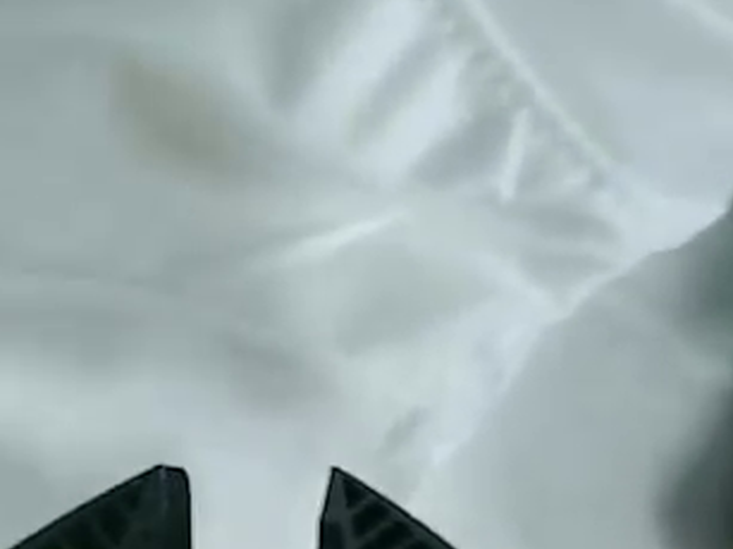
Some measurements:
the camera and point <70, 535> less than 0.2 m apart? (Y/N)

Y

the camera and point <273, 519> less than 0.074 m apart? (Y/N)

N

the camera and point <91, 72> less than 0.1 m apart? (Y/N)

N

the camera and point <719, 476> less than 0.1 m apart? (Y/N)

N

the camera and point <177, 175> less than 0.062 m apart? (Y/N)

N

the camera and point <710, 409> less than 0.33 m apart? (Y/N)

Y

